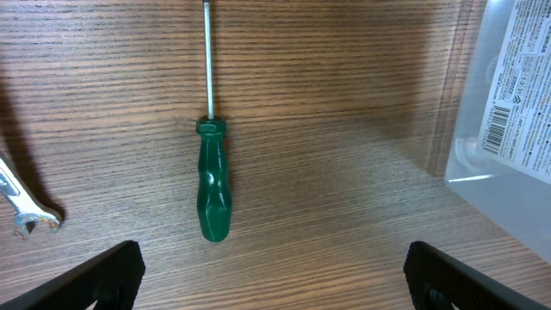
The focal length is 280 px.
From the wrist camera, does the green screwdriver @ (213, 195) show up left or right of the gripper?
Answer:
Left
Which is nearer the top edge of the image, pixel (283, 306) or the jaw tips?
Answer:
The jaw tips
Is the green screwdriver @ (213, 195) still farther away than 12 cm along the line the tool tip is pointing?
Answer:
No
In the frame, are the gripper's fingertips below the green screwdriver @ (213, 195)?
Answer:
Yes
